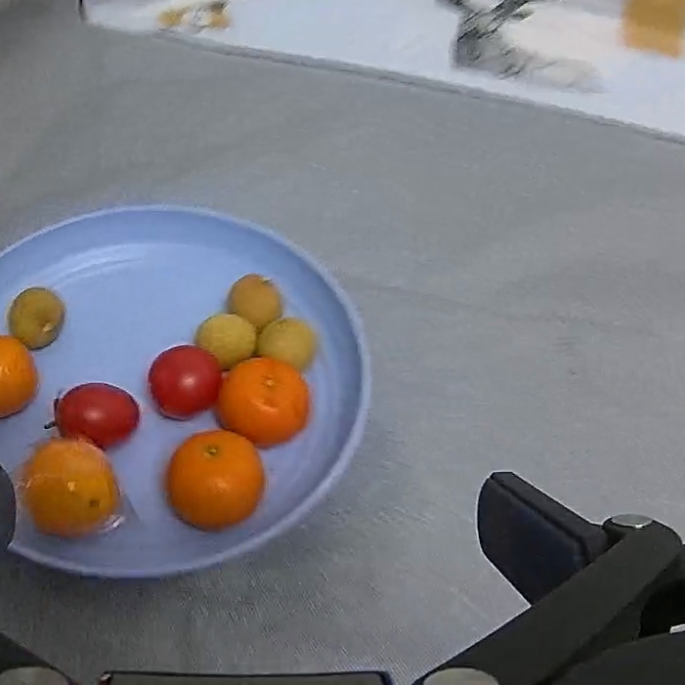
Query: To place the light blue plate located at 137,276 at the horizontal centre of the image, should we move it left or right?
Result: Right.
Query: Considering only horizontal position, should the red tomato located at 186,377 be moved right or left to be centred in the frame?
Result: Right.
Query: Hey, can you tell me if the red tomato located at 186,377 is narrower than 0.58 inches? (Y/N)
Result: N.
